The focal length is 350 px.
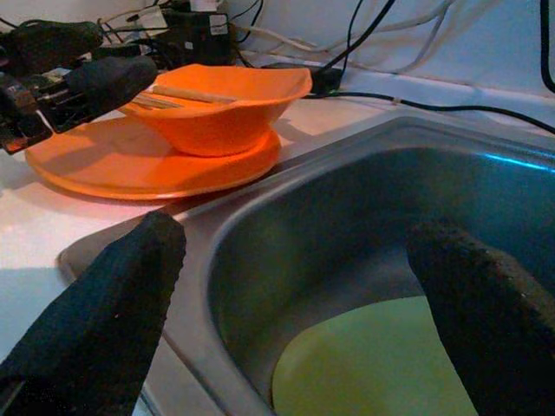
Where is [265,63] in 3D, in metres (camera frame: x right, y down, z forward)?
(-0.024, -0.282, 0.676)

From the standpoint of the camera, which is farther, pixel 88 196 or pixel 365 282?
pixel 365 282

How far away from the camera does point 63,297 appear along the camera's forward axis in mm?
64

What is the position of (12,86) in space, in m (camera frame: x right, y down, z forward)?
(-0.143, -0.066, 0.187)

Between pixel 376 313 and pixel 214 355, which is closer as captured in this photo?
pixel 214 355

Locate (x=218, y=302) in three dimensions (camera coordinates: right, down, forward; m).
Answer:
(-0.035, 0.055, 0.206)

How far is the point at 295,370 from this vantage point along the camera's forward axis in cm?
31.7

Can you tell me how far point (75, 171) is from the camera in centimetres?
29.3

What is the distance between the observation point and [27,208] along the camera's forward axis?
262 mm

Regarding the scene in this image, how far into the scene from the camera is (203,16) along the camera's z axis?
65.5 cm

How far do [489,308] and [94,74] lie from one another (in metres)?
0.222

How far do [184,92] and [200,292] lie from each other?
233 millimetres

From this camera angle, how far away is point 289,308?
0.351m

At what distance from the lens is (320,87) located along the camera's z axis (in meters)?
0.551

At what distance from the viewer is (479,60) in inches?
16.81

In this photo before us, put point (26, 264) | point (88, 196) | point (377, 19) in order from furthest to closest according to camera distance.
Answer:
point (377, 19), point (88, 196), point (26, 264)

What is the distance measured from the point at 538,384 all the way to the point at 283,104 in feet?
0.831

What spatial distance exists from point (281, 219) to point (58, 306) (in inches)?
9.46

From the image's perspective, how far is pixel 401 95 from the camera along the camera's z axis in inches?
19.81

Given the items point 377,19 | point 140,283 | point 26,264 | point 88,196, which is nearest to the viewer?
point 140,283

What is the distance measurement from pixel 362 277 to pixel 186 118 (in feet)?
0.886

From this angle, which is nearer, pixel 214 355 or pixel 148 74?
pixel 214 355

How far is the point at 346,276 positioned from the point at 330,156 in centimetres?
14.2
